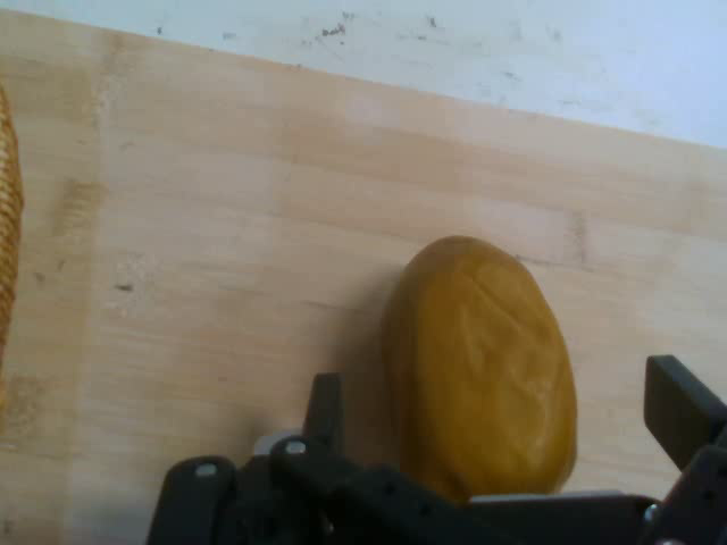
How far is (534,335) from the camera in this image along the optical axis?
0.18m

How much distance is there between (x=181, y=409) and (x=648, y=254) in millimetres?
184

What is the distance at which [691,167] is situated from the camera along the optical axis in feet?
0.96

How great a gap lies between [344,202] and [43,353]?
114mm

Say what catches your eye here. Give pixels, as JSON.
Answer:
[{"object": "potato", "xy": [483, 363]}]

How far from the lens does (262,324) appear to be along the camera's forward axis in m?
0.23

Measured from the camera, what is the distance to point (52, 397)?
0.701ft

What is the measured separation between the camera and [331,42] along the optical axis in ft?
0.96

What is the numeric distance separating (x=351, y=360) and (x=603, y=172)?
5.30 inches

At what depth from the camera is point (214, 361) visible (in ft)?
0.74

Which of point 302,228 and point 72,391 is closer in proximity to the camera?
point 72,391

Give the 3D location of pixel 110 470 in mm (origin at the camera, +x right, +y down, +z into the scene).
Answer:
(-76, 60, 209)

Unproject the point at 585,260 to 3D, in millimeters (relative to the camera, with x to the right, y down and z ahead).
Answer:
(85, -4, 265)

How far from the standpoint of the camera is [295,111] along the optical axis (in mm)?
272

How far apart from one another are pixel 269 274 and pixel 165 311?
0.123ft

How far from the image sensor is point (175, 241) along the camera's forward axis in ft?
0.79

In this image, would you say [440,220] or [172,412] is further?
[440,220]

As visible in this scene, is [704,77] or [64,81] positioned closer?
[64,81]
